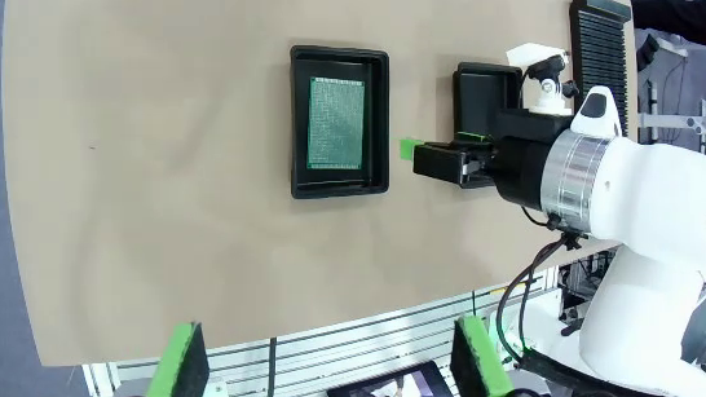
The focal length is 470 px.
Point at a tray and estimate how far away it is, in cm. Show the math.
Pixel: (340, 190)
Edge pixels: (340, 48), (340, 195)
Size in pixels = 195 - 48 = 147 px
Physical size ≈ 18.9 cm
Distance = focal length * physical size / size in pixels = 470 * 18.9 / 147 = 60.4 cm
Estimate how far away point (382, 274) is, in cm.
67.9
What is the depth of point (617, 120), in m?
0.374
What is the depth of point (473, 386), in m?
0.116
